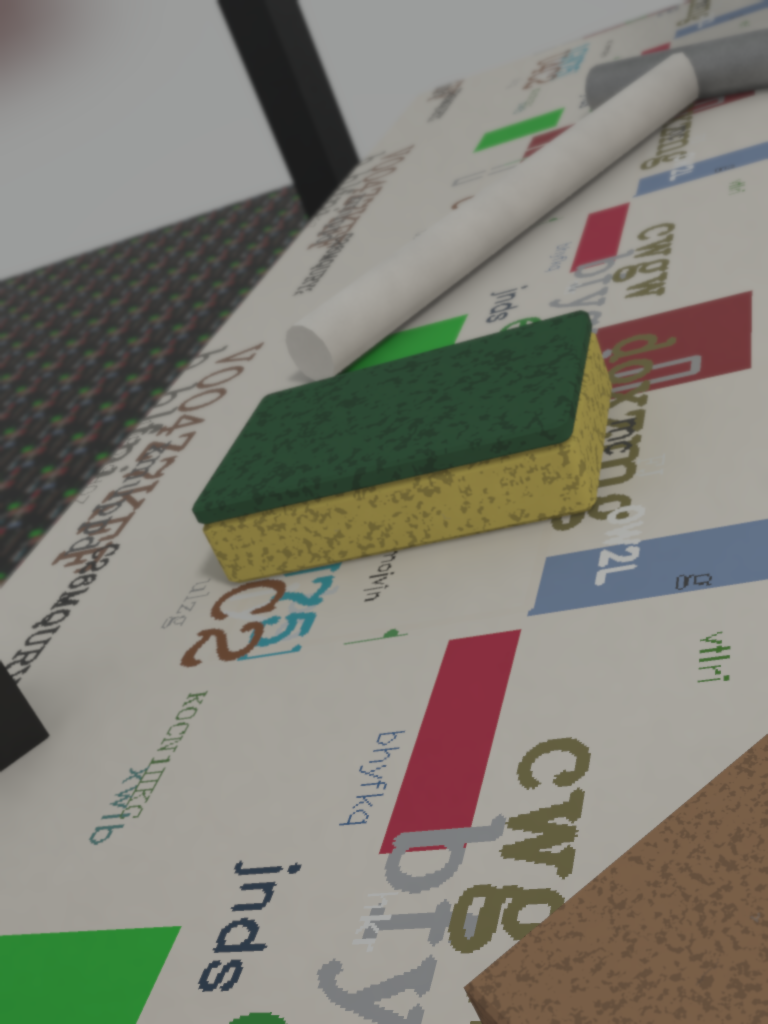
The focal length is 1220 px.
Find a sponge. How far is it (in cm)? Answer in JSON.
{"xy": [414, 452], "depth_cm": 31.8}
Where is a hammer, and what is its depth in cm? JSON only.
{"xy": [526, 192], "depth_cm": 52.1}
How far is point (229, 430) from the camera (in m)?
0.464
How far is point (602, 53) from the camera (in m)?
0.800
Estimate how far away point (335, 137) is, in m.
1.406
